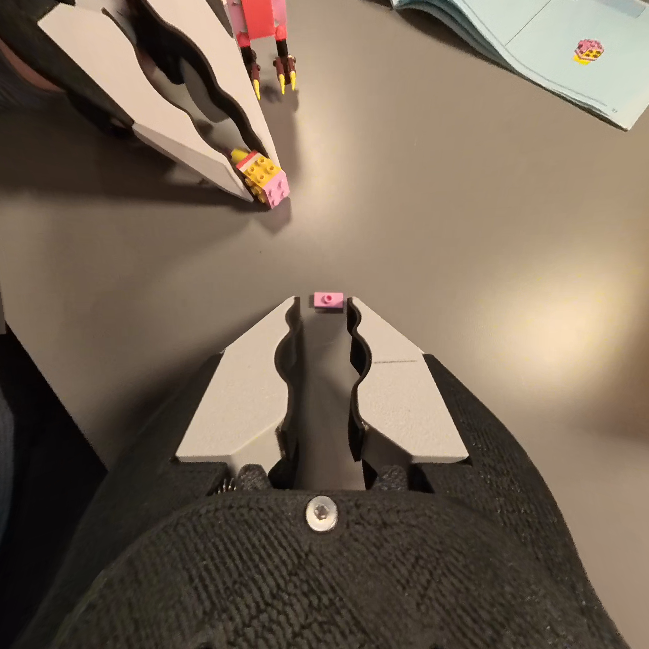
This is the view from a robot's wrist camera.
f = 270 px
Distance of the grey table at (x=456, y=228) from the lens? It's roughly 6.6 in from the lens.
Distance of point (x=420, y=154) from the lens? It's roughly 7.1 in from the lens.
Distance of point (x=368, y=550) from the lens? It's roughly 1.8 in from the lens.
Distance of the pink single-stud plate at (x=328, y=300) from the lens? It's roughly 6.1 in from the lens.
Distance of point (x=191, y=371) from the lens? It's roughly 5.8 in from the lens.
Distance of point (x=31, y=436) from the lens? It's roughly 8.0 in from the lens.
